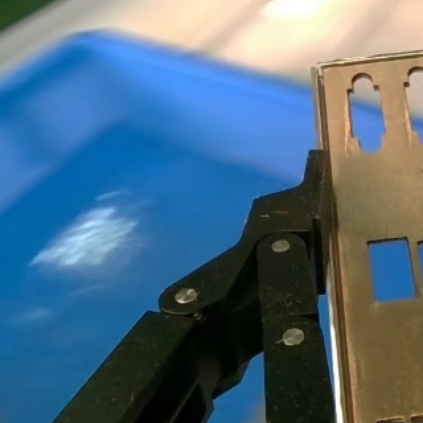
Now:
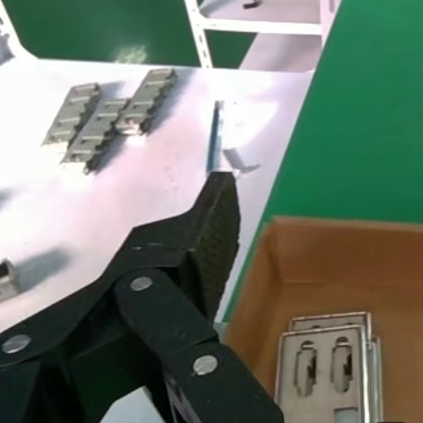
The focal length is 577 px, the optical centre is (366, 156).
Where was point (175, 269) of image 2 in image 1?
on the gripper
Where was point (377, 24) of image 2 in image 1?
out of view
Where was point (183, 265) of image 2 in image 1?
on the gripper
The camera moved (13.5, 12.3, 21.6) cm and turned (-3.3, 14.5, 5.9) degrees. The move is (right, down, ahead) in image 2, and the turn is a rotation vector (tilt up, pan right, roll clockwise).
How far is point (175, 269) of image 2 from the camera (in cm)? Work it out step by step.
Same point in image 1: it moves with the camera, so can't triangulate
Depth: about 11.7 cm
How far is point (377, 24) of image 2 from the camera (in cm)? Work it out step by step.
Same point in image 1: out of view, so can't triangulate
Depth: about 60.9 cm
